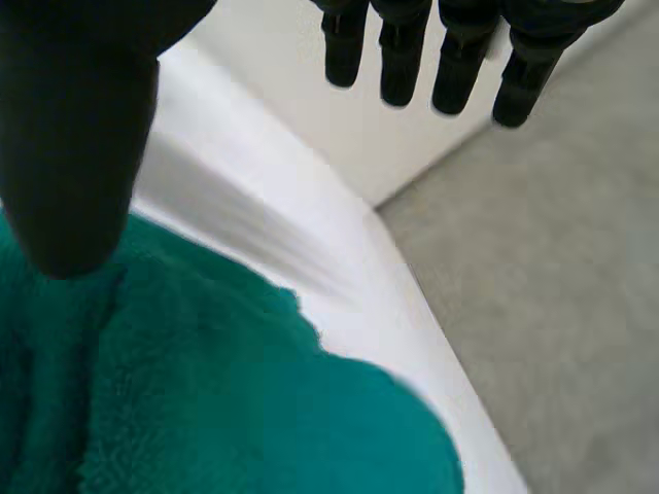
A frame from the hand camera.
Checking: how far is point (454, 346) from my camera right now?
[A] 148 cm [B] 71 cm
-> B
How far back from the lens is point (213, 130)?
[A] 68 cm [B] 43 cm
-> B
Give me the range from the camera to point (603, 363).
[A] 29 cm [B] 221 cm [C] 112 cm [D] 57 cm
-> D
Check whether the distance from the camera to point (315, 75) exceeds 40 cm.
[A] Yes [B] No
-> A
